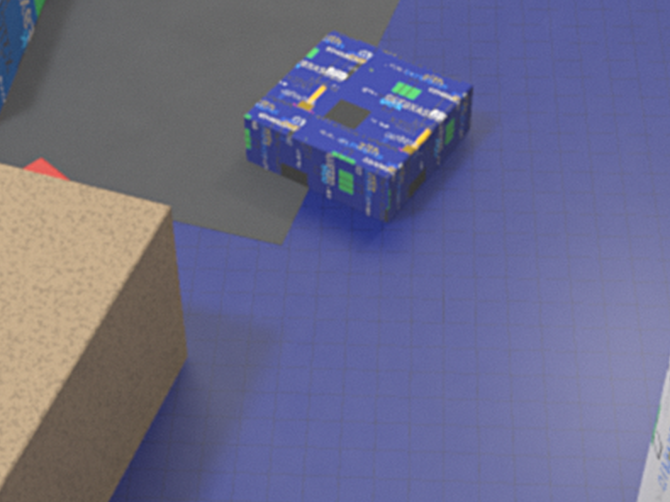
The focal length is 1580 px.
The estimated distance from the box at column 358, row 124 to pixel column 0, row 316 is 21.9 centimetres.
Comparing the box at column 358, row 124 with pixel column 114, row 241, the nearer to the camera is pixel column 114, row 241.
Of pixel column 60, row 43 and pixel column 109, row 499, nearest the camera position is pixel column 109, row 499.
Relative to the camera, pixel column 2, row 44 sits at a depth of 75.5 centimetres.
In this image, the depth of pixel column 182, row 200 is roughly 71.7 centimetres.
The camera is separated from pixel column 0, row 316 by 55.1 centimetres.
